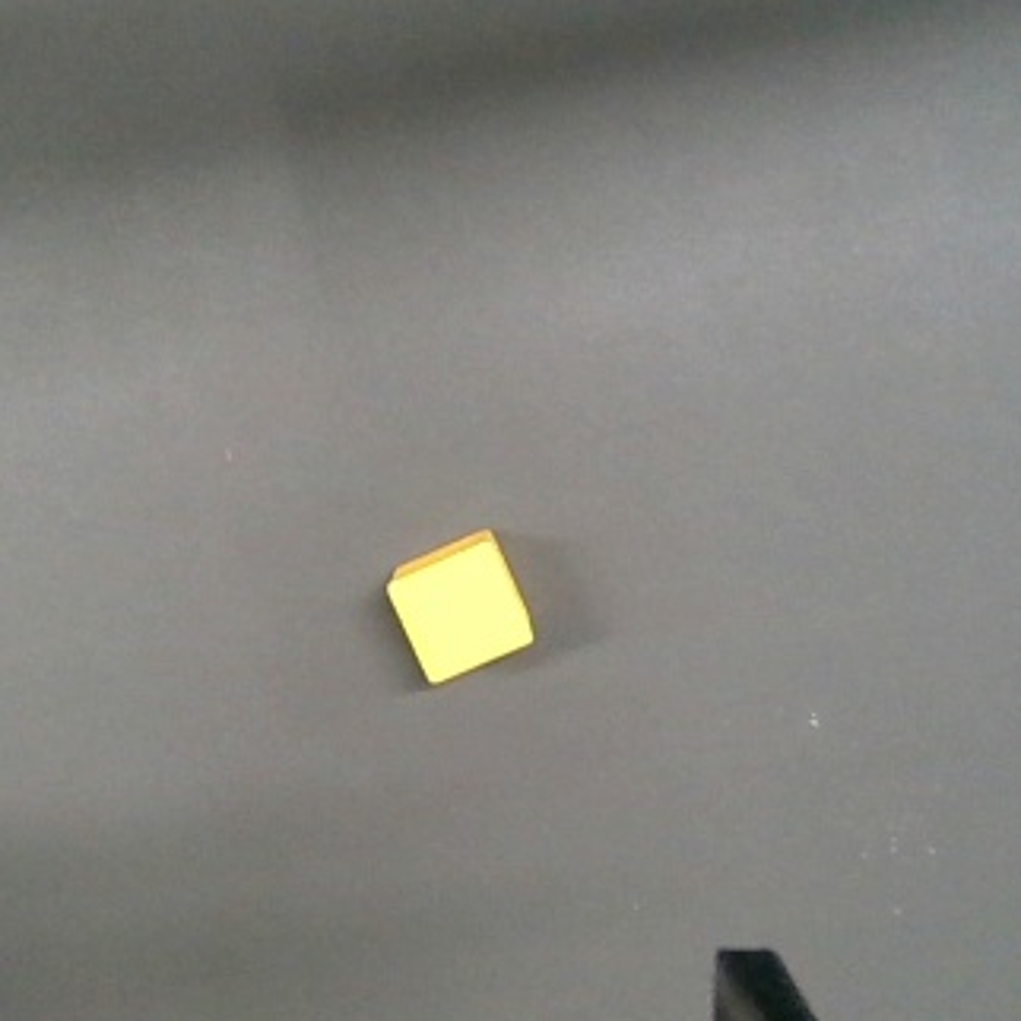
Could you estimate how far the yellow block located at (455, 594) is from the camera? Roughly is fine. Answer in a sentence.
The depth is 544 mm.

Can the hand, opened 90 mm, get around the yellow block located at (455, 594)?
Yes

